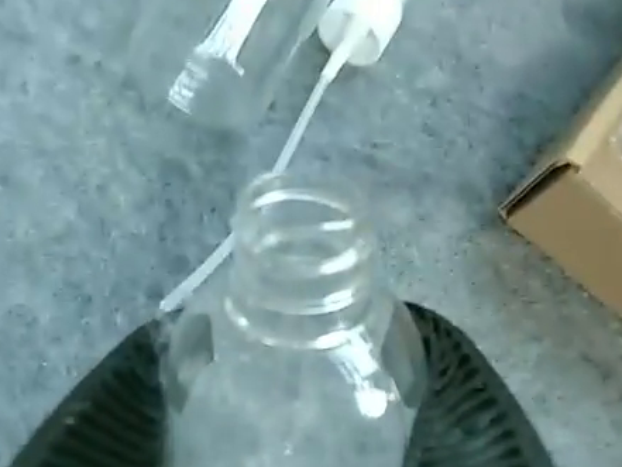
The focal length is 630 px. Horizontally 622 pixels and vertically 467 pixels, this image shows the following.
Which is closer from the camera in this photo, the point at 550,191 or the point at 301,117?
the point at 550,191

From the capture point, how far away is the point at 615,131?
21.2 cm

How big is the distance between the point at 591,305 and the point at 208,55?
0.470 feet

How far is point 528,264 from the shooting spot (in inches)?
7.75

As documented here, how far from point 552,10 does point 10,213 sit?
7.64 inches

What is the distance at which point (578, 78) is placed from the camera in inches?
8.67

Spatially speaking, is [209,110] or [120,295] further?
[209,110]

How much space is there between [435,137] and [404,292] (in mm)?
53

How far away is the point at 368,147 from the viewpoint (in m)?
0.201

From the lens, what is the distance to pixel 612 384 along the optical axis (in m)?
0.189

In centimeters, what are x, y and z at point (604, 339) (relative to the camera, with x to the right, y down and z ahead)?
(8.8, 3.2, 19.3)

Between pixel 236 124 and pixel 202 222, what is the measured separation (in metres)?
0.033

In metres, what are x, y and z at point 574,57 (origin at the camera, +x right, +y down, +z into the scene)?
(0.094, -0.063, 0.223)

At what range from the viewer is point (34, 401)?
0.542ft

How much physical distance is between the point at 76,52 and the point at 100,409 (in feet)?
0.451

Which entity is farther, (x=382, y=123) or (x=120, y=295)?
(x=382, y=123)

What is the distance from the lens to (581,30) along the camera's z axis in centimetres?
22.7

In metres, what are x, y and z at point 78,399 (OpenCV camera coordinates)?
(-0.034, 0.024, 0.095)

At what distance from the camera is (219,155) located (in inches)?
7.58

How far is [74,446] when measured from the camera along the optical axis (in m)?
0.086
